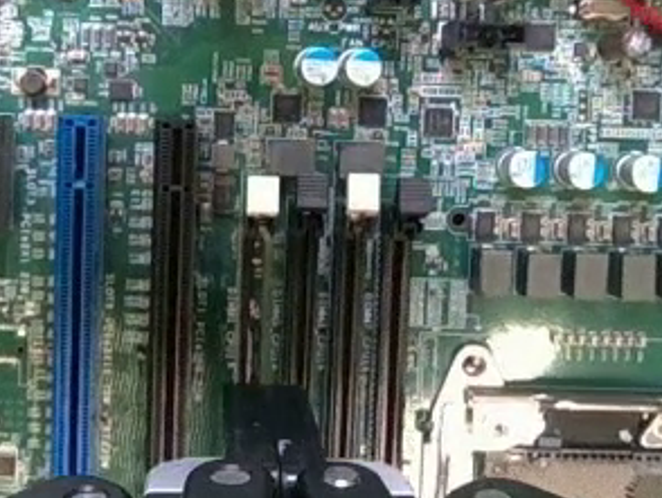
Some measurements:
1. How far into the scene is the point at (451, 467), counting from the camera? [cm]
21.0 centimetres.
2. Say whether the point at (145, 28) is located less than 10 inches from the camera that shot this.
Yes.
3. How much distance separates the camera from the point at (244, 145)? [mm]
194 millimetres.
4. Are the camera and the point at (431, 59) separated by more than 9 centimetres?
Yes.
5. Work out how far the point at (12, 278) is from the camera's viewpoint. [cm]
19.1 centimetres.
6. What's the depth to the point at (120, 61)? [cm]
18.8 centimetres.
